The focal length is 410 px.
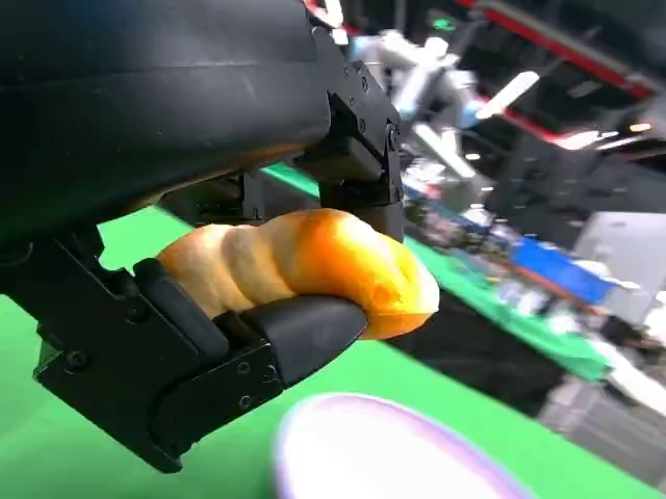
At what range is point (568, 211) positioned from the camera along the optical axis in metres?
2.095

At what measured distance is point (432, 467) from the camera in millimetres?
278

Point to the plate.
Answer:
(385, 457)

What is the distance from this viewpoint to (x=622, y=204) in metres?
1.952

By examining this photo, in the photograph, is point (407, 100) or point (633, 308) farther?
point (407, 100)

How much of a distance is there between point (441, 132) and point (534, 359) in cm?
105.8

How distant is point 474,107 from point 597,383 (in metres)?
1.191

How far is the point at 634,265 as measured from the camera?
123.2cm

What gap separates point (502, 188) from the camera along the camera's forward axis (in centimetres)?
232.0

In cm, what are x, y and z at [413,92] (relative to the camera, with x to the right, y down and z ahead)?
(30.5, -65.2, 166.7)

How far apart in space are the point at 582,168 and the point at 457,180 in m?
0.930

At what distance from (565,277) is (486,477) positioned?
2.787ft

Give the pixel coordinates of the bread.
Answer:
(311, 264)

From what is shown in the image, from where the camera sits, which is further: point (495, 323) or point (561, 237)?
point (561, 237)

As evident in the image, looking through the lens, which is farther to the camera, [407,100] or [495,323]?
[407,100]

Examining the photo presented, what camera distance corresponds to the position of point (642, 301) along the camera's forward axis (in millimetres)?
1126

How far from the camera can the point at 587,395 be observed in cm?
97.3

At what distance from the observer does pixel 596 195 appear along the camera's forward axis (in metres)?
2.019

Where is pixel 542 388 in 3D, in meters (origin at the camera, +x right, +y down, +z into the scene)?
(0.488, 0.330, 0.972)
